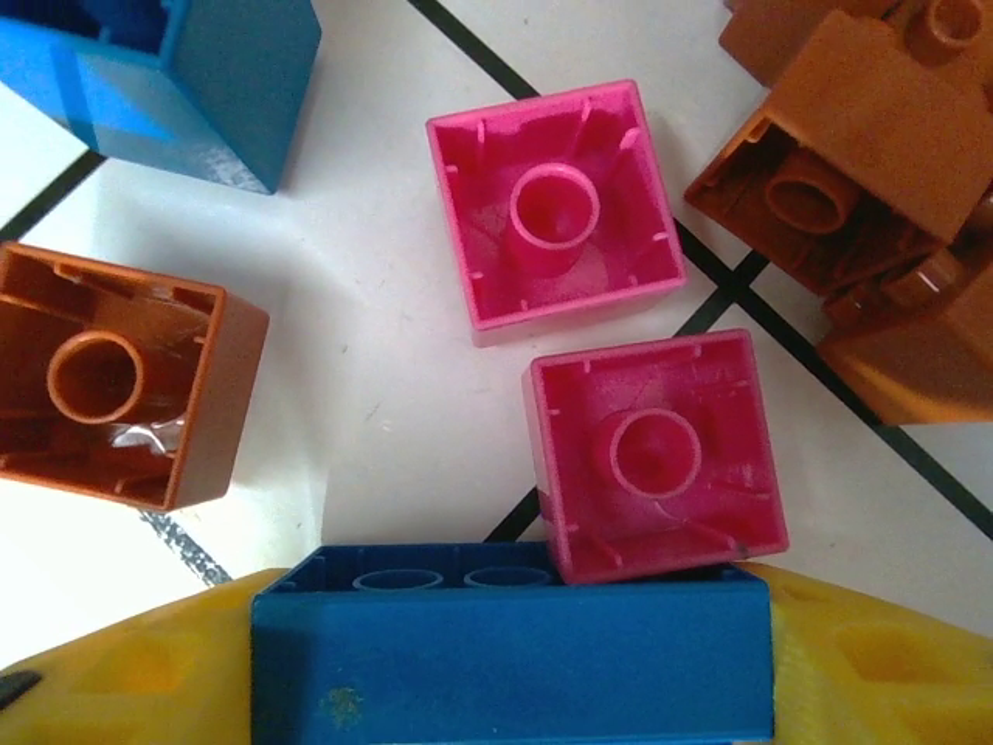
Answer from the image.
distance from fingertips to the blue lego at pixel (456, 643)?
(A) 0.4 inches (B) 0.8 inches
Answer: (B)
